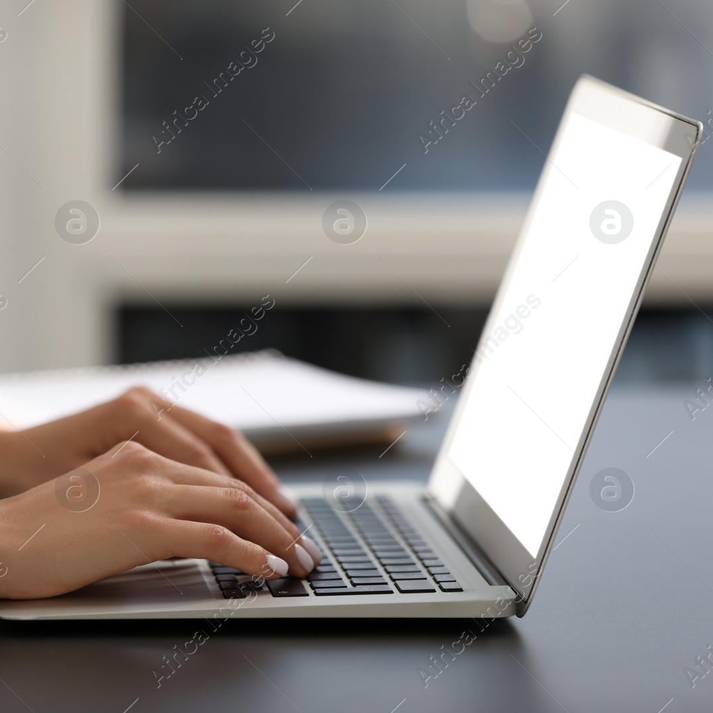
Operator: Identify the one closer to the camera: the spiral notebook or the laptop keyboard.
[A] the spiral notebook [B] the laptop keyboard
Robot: B
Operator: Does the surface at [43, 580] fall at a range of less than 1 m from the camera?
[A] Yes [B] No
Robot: A
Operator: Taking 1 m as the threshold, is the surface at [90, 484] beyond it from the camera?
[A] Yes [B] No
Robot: B
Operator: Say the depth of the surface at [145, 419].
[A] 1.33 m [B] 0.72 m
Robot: B
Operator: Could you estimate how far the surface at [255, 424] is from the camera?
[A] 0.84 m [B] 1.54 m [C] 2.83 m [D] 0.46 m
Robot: A
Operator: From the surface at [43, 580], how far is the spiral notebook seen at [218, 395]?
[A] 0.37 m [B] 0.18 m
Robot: A
